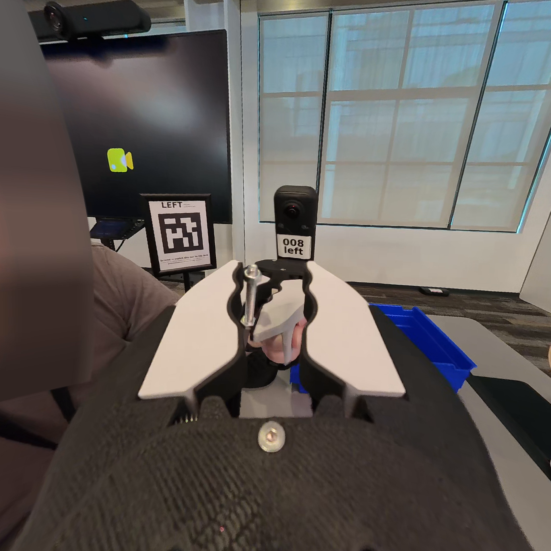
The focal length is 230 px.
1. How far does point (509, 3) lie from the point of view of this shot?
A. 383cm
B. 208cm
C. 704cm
B
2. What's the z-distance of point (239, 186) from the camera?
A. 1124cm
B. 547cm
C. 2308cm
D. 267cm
D
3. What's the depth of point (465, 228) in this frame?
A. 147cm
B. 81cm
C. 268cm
C
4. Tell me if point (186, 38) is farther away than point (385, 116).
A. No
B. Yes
A
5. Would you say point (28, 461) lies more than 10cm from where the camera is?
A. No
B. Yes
B
